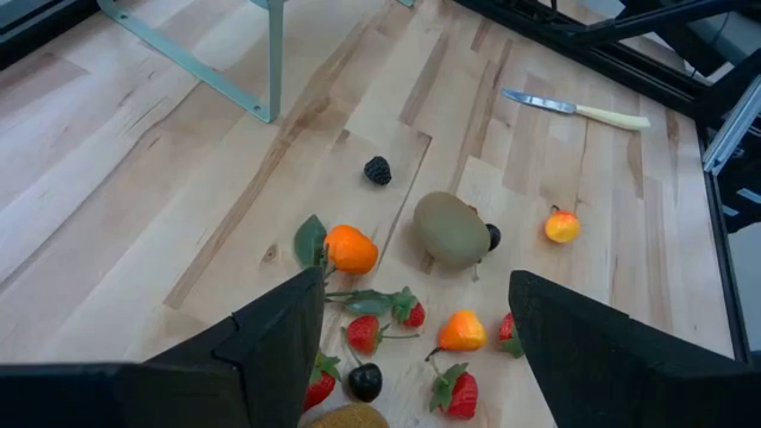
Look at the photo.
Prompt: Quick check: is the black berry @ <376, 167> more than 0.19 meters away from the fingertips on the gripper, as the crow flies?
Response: Yes.

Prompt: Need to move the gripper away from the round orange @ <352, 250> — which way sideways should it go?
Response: right

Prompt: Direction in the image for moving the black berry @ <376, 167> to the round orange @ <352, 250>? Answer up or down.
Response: down

